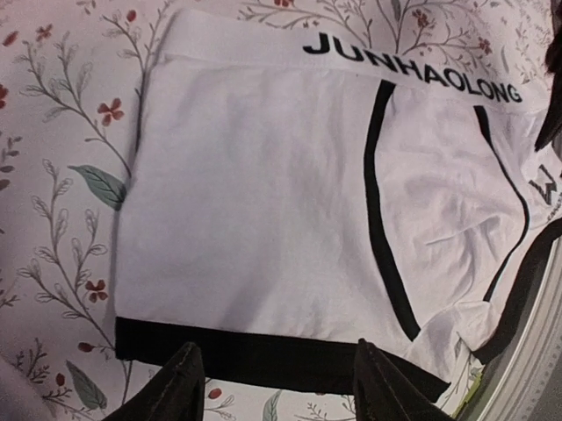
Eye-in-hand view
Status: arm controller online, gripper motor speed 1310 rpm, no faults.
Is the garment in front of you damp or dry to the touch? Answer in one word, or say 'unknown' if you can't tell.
Unknown
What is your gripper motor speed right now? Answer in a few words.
1310 rpm
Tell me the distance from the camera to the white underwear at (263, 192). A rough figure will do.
14 cm
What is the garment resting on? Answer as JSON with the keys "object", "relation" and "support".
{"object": "garment", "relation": "on", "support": "floral-patterned surface"}
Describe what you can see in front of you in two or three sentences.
A white garment with black trim, which looks like a pair of underwear, is spread out on a pale surface patterned with flowers and leaves. Its waistband has dark lettering reading JUNHAOLONG. The dark tips of my gripper show at the bottom edge of the view.
